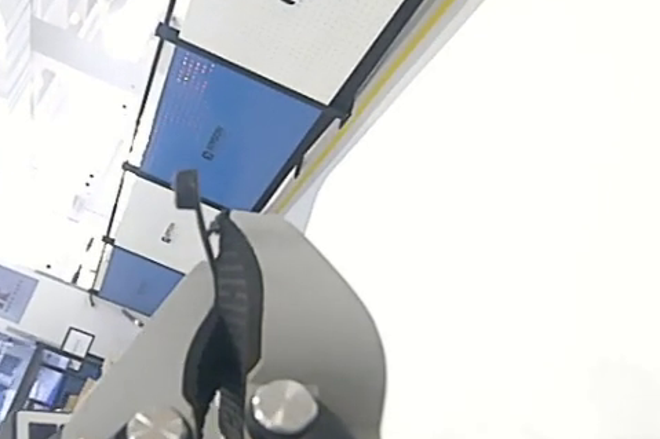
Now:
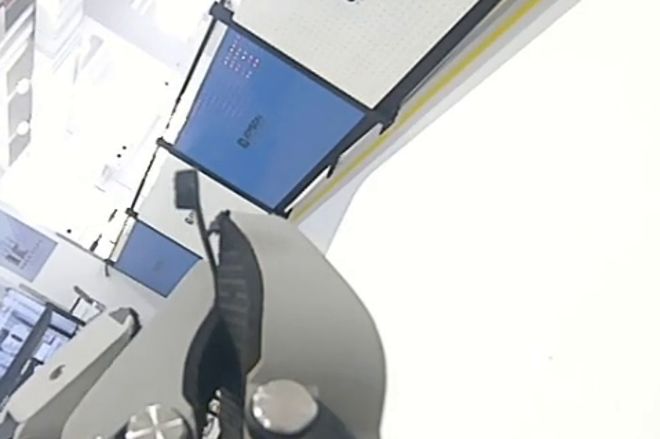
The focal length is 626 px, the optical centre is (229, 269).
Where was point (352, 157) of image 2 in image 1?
[315, 155]
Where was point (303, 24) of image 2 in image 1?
[249, 32]
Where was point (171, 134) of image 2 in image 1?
[135, 156]
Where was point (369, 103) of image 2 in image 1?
[325, 100]
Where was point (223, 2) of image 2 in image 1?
[168, 20]
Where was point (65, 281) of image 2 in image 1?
[51, 317]
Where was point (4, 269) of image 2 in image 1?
out of view
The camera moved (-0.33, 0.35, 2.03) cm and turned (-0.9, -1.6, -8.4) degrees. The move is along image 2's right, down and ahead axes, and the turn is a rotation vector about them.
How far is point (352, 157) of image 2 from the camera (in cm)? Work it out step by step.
Same point in image 1: (315, 155)
Lens distortion: small
Without the rotation = (315, 155) rotated by (0.9, 1.6, 8.4) degrees = (350, 159)
Parallax in x = 350 - 352 = -2 px, too small to triangulate
Estimated depth: about 342.2 cm
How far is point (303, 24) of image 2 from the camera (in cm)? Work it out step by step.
Same point in image 1: (249, 32)
Lens distortion: small
Without the rotation = (249, 32) rotated by (0.9, 1.6, 8.4) degrees = (302, 27)
Parallax in y = 27 - 24 = 3 px, too small to triangulate
Estimated depth: about 287.5 cm
